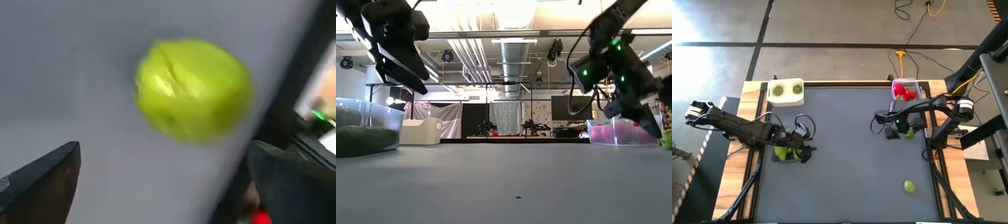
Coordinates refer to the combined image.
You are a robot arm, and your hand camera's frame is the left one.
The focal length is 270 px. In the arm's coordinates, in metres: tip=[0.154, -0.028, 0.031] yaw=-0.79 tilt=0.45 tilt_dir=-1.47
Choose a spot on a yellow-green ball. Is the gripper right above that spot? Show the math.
Yellow-green ball: at (192, 88)
Spot straight below the gripper: (149, 122)
Error right in the image ≈ 0.017 m
Error up in the image ≈ 0.020 m
Image right, in the arm's axes = (cos(yaw), sin(yaw)) = (cos(-0.79), sin(-0.79)) = (0.704, -0.710)
Image up, in the arm's axes = (-sin(yaw), cos(yaw)) = (0.710, 0.704)
Move = error right × image right + error up × image up = 0.017 × (0.704, -0.710) + 0.020 × (0.710, 0.704) = (0.026, 0.002) m
New position = tip + move = (0.154, -0.028) + (0.026, 0.002) = (0.180, -0.026) m
Distance to move = √(0.026² + 0.002²) = 0.026 m
Lined up (within 0.02 m)? 0.026 ≥ 0.02, so no
